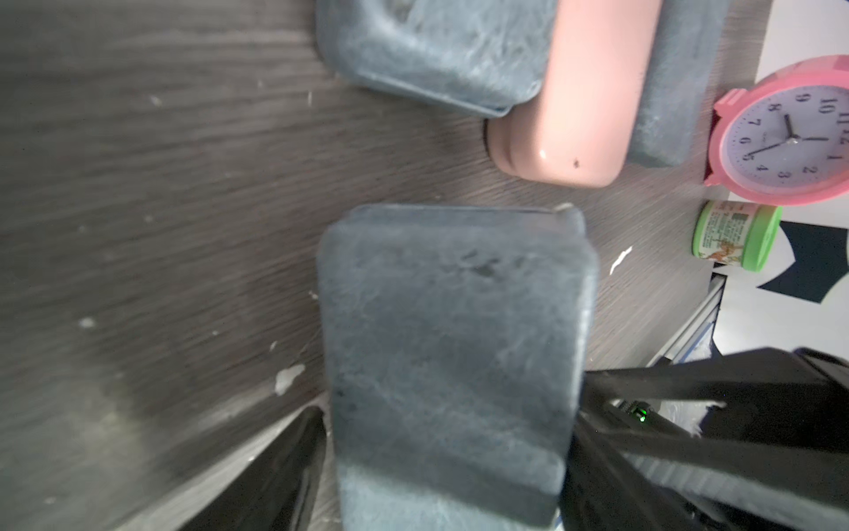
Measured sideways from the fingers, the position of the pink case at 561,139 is 4.6 cm to the right.
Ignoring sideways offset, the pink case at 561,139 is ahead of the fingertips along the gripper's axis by 5.0 cm.
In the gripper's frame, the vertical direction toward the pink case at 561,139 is up.
